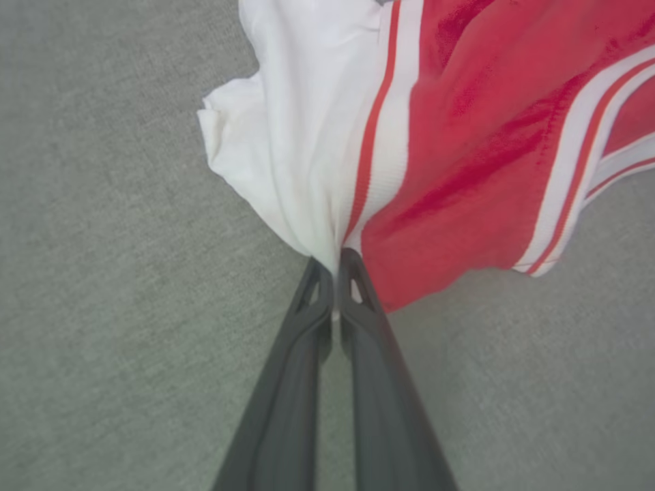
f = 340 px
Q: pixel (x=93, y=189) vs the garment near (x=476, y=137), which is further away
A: Pixel (x=93, y=189), I'd say.
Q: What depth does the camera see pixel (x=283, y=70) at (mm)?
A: Roughly 136 millimeters from the viewpoint.
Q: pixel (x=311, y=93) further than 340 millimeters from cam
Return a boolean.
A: False
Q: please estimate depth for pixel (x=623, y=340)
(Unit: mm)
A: The camera is 139 millimeters from pixel (x=623, y=340).
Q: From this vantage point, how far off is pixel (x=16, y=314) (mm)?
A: 139 millimeters.
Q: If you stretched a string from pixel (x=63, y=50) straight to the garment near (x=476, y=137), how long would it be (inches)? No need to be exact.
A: I get 8 inches.
